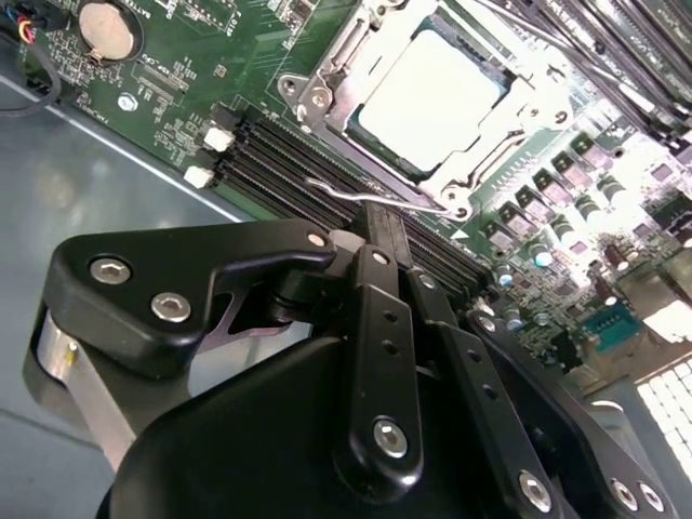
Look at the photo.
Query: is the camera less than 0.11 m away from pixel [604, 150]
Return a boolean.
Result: False
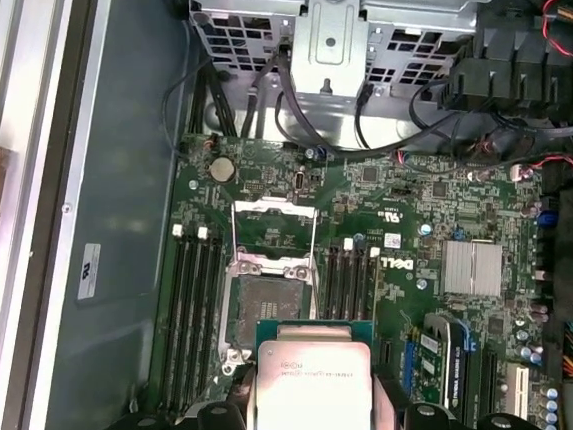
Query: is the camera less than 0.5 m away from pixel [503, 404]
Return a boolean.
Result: True
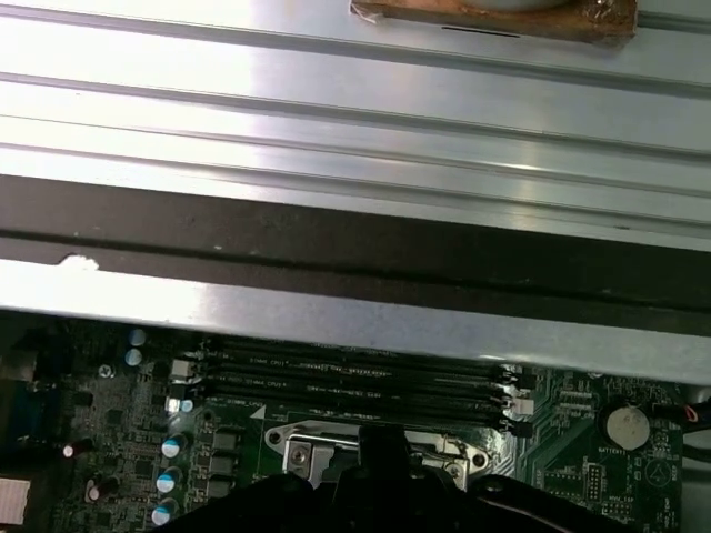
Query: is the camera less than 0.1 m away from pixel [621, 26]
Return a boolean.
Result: False
